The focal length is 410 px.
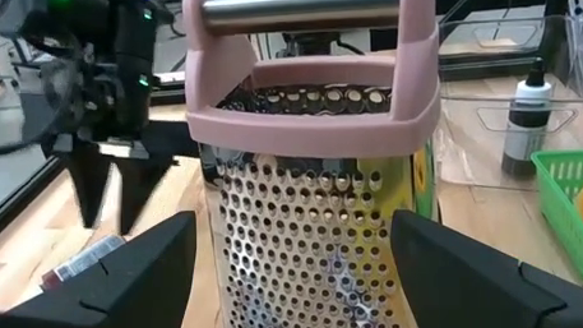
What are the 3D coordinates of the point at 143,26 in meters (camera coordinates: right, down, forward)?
(-0.128, -0.119, 0.345)

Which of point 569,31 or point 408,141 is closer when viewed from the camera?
point 408,141

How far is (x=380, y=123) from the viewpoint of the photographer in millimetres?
161

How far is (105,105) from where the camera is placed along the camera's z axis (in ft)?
1.044

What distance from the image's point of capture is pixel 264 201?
0.193 meters

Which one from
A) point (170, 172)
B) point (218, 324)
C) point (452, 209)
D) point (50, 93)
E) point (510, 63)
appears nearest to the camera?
point (50, 93)

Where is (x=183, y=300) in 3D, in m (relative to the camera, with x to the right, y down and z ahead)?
(-0.024, 0.031, 0.092)

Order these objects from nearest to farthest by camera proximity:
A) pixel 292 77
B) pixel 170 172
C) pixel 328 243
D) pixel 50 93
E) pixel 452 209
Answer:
pixel 328 243
pixel 292 77
pixel 50 93
pixel 452 209
pixel 170 172

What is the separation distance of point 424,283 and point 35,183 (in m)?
0.591

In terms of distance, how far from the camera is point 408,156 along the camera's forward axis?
172mm

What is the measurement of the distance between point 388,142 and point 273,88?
0.095 meters

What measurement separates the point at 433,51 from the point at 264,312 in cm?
15.8

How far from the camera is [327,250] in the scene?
19.7 cm

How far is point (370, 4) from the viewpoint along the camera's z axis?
0.527ft

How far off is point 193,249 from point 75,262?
325 mm

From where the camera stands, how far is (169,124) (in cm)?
31.7

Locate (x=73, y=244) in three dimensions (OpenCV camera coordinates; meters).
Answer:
(-0.242, 0.089, 0.441)

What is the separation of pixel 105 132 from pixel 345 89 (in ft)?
0.721

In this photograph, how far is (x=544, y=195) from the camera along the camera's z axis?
1.213 feet

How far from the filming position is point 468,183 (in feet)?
1.472

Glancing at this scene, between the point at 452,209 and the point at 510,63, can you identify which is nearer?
the point at 452,209

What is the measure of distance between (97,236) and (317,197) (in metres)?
0.354

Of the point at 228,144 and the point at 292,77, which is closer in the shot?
the point at 228,144
